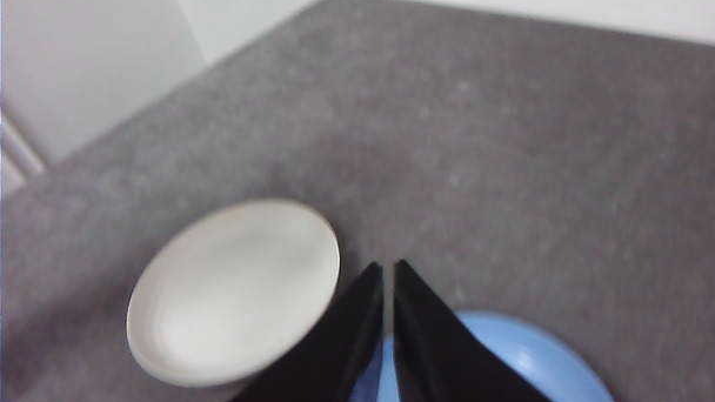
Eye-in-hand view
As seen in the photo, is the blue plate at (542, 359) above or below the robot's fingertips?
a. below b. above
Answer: a.
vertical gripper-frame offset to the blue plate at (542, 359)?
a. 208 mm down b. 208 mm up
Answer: a.
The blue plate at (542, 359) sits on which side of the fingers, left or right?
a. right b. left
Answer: a.
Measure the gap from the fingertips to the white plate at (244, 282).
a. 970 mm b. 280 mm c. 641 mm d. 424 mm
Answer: d.
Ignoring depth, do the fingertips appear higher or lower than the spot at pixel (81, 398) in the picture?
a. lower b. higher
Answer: b.
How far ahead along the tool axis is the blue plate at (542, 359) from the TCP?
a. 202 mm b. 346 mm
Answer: a.
